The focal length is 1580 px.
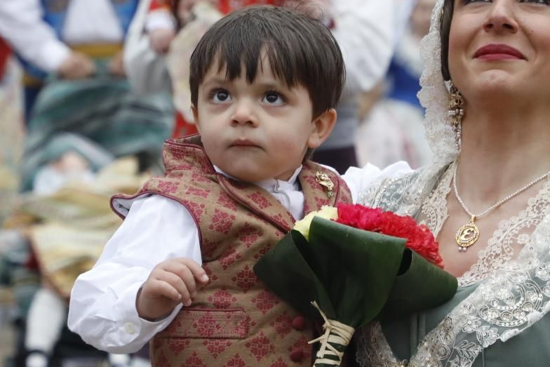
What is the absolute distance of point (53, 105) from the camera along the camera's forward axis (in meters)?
6.41

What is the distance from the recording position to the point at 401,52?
965cm

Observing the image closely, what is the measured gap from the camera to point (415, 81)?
916cm

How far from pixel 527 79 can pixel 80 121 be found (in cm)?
420

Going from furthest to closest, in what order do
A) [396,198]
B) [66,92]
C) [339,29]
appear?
[66,92]
[339,29]
[396,198]

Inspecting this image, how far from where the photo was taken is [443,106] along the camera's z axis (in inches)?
104

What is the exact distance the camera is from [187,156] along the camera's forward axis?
2.52 metres

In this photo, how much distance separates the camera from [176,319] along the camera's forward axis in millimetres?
2383

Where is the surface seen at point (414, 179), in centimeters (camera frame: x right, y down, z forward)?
(24, -1, 268)

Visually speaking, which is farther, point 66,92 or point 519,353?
point 66,92

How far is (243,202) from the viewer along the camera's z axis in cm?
242

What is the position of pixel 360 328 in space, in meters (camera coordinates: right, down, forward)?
(0.13, 0.22, 2.38)

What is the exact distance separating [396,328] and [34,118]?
14.0 ft

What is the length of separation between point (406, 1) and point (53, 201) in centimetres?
557

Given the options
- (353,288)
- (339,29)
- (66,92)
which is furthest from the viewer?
(66,92)

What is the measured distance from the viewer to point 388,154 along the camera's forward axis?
818cm

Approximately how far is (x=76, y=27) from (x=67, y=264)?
39.0 inches

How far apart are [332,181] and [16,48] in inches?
159

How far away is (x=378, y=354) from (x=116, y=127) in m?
4.14

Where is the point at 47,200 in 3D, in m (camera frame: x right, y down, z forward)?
(-0.90, 0.07, 6.22)

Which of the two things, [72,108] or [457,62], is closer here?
[457,62]

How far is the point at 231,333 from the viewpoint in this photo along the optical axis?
2349 millimetres

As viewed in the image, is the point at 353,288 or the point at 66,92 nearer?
the point at 353,288
